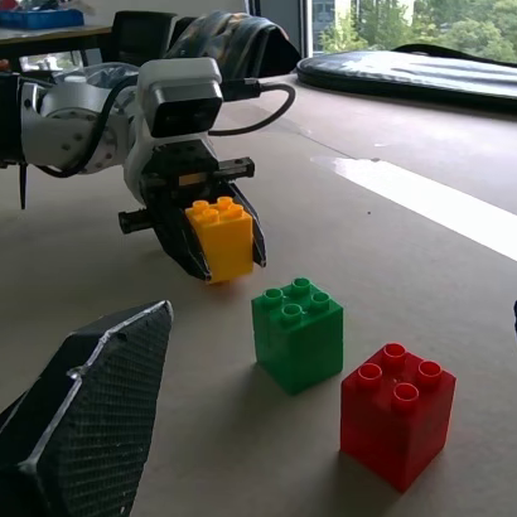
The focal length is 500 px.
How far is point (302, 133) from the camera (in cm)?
57.6
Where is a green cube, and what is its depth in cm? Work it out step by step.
Location: (298, 319)
Edges: (295, 280), (303, 388)
Span in pixels = √((303 - 295)² + (388 - 280)²) = 108 px
Actual span ≈ 5.0 cm
Depth = focal length · actual span / span in pixels = 500 · 5.0 / 108 = 23.1 cm
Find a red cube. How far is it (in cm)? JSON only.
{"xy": [399, 395], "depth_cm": 17.8}
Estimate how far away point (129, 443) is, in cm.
7.9
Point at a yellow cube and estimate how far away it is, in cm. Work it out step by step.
Location: (222, 225)
Edges: (214, 203), (239, 275)
Span in pixels = √((239 - 214)² + (275 - 203)²) = 76 px
Actual span ≈ 4.6 cm
Depth = focal length · actual span / span in pixels = 500 · 4.6 / 76 = 30.3 cm
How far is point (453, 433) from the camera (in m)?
0.208
